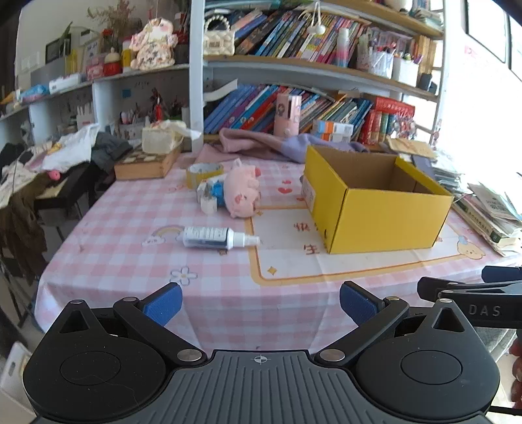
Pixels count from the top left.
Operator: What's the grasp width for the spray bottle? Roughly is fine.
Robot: 33mm
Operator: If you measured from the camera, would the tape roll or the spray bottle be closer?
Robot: The spray bottle
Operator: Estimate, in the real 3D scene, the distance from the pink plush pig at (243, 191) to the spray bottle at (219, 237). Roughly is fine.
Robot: 117mm
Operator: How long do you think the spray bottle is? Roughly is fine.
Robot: 122mm
